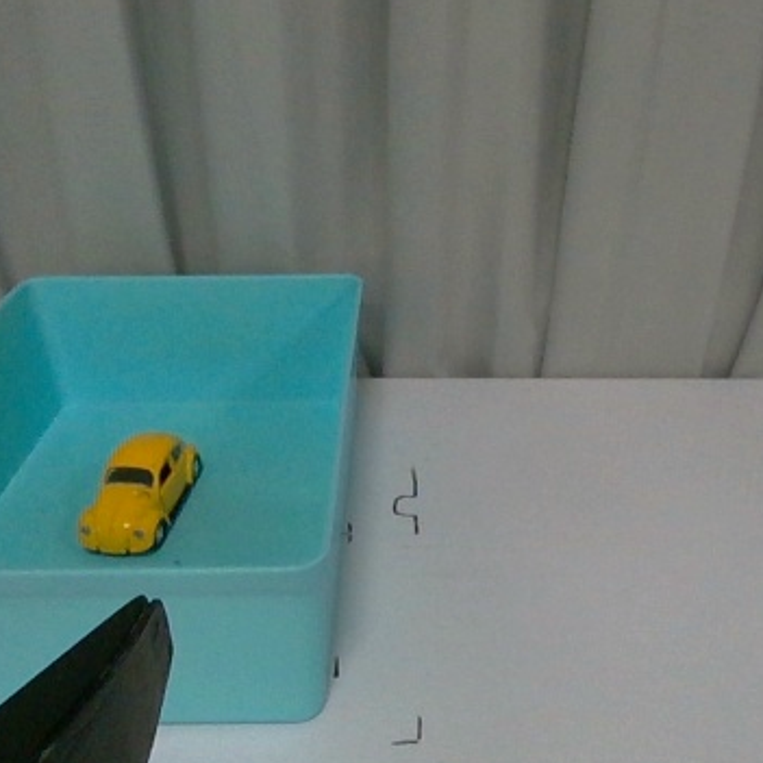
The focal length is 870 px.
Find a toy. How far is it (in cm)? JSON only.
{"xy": [153, 472], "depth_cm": 48.9}
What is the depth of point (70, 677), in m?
0.083
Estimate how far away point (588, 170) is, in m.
0.565
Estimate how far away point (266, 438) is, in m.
0.602
